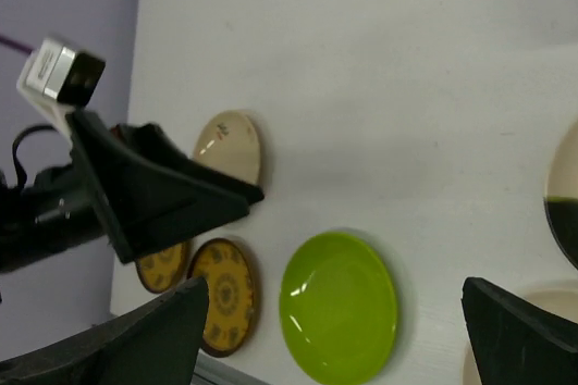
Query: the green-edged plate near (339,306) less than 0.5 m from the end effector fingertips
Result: yep
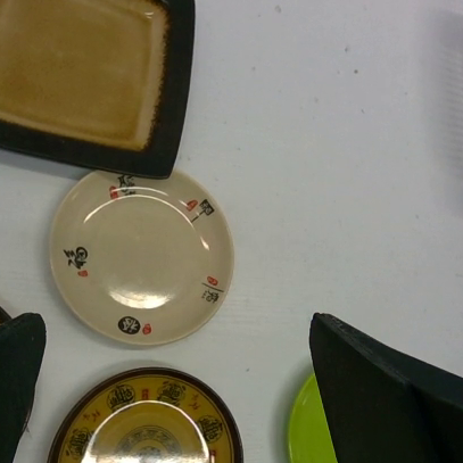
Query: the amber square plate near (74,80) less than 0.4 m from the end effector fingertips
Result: yep
